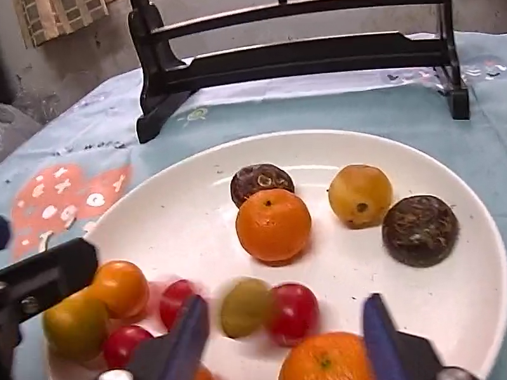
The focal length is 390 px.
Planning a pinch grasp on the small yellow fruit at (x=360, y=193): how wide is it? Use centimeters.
Around 3.9 cm across.

